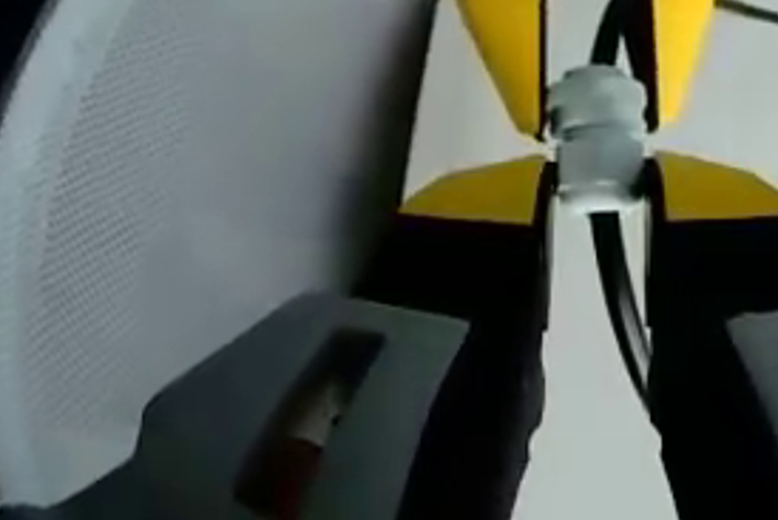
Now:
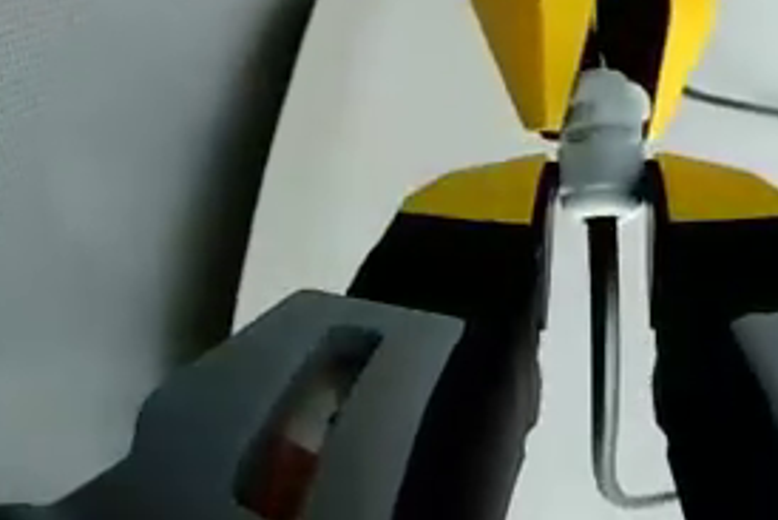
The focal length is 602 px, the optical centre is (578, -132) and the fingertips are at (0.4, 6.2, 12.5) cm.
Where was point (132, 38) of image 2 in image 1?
[252, 106]
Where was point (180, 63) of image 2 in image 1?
[306, 120]
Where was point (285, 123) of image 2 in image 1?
[413, 162]
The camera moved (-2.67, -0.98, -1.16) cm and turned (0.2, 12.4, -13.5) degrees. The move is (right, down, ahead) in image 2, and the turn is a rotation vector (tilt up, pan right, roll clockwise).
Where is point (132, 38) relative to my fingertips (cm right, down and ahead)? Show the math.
Same point in image 1: (252, 106)
Lens distortion: too large to triangulate
Estimated depth ≈ 23.4 cm
Right of the camera ≈ -22.6 cm
Down from the camera ≈ 8.6 cm
Offset = (right, down, depth) - fingertips = (-22.6, 8.6, 23.4) - (0.4, 6.2, 12.5) = (-23.0, 2.4, 10.9) cm
Between the fingers? no
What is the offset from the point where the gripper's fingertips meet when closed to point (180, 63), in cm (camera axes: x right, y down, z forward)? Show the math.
Same point in image 1: (306, 120)
Lens distortion: too large to triangulate
Estimated depth ≈ 26.4 cm
Right of the camera ≈ -21.8 cm
Down from the camera ≈ 10.7 cm
Offset = (right, down, depth) - fingertips = (-21.8, 10.7, 26.4) - (0.4, 6.2, 12.5) = (-22.2, 4.5, 13.9) cm
Between the fingers? no
